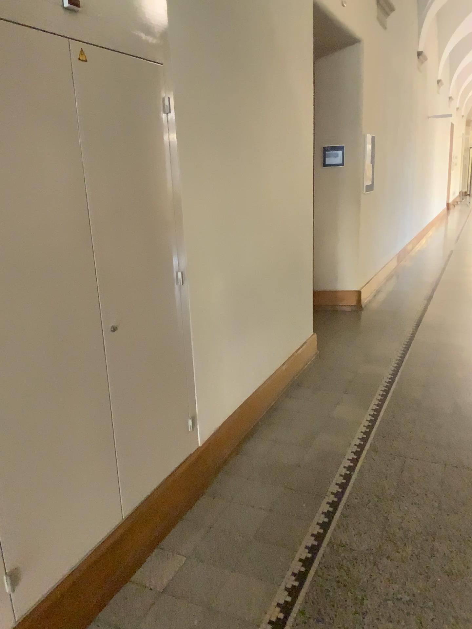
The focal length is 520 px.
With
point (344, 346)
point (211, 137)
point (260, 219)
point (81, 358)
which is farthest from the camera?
point (344, 346)

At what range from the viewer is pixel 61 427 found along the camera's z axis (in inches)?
66.9

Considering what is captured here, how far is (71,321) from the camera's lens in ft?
5.63

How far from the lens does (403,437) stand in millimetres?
3000

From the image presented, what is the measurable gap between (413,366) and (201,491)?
2.21 metres

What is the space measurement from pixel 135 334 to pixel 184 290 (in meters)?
0.42

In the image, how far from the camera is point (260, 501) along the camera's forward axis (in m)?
2.46

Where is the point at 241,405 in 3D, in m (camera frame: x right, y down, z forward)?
(0.03, 0.57, 3.05)

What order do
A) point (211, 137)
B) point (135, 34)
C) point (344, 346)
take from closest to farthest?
point (135, 34) < point (211, 137) < point (344, 346)

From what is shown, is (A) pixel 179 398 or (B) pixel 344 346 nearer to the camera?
(A) pixel 179 398

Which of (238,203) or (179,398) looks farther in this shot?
(238,203)

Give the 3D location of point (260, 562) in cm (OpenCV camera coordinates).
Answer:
(10, 102, 208)

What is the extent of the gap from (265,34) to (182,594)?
2.87 m

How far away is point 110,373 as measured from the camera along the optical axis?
1.91 metres

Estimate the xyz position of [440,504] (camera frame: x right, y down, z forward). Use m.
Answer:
(0.94, 0.90, 2.39)

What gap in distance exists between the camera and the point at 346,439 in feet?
9.86

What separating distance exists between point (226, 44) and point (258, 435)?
83.4 inches

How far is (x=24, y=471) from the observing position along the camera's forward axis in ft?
5.15

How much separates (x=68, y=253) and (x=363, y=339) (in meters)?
3.51

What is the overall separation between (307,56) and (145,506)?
2.86m

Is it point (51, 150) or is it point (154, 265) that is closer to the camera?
point (51, 150)

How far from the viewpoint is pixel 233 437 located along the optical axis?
2.92m

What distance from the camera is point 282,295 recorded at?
3.52m
